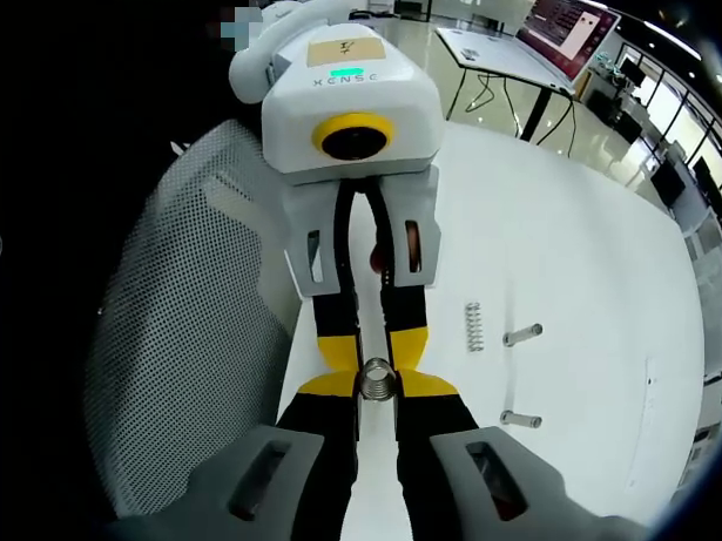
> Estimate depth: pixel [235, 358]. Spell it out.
twenty-one centimetres
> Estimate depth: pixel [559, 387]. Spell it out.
twenty centimetres
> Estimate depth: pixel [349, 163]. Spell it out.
ten centimetres
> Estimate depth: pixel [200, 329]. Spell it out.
eighteen centimetres
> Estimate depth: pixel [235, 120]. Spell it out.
seventeen centimetres
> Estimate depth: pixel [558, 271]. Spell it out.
twenty-six centimetres
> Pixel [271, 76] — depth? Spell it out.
seven centimetres
